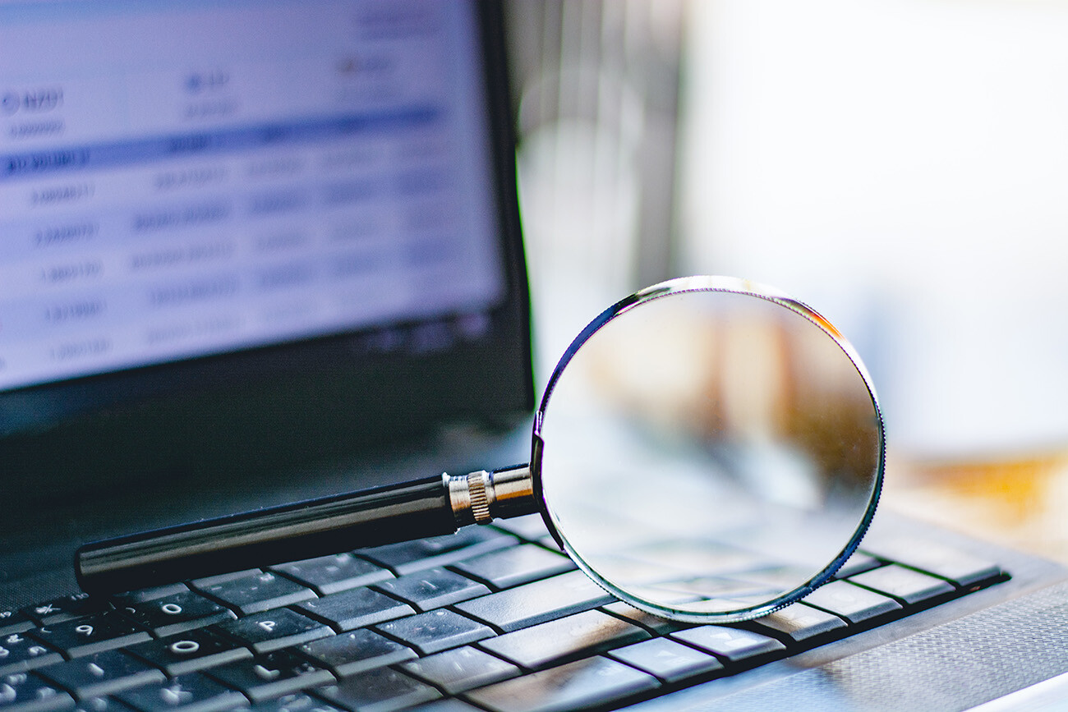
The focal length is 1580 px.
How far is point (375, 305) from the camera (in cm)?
40.0
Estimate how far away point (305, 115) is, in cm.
38.7
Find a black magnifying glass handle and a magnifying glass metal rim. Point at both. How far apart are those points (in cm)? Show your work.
Black magnifying glass handle: pixel (306, 529), depth ≈ 30.9 cm
Magnifying glass metal rim: pixel (709, 288), depth ≈ 31.9 cm
Gap in the image plane ≈ 9.3 cm
Depth gap = 31.9 - 30.9 = 1.0 cm
Distance = √(gap in the image plane² + depth gap²) = √(9.3² + 1.0²) = 9.4 cm
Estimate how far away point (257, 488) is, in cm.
38.8
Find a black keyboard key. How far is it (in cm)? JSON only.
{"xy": [564, 638], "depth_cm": 29.3}
